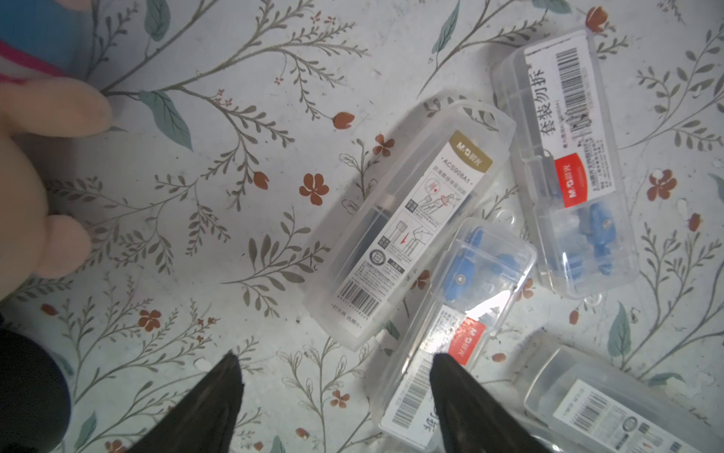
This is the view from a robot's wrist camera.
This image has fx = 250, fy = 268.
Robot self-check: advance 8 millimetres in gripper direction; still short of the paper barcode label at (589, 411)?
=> Yep.
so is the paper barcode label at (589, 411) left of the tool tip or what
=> Nope.
